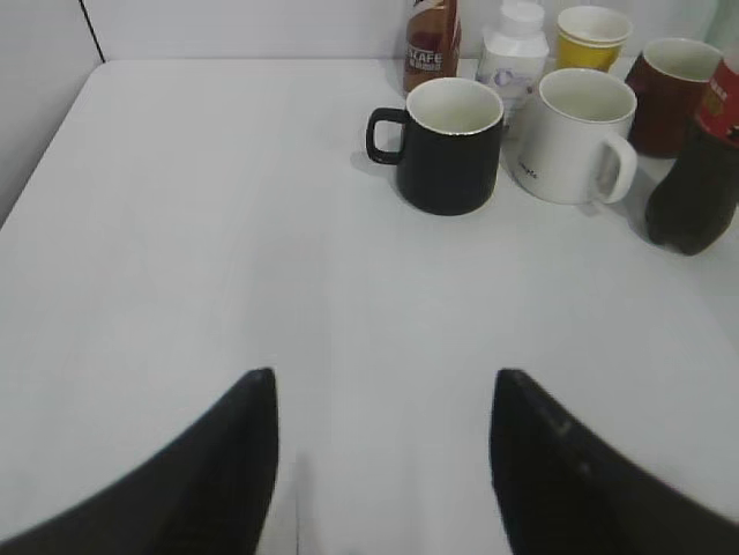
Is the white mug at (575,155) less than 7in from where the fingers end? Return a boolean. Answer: false
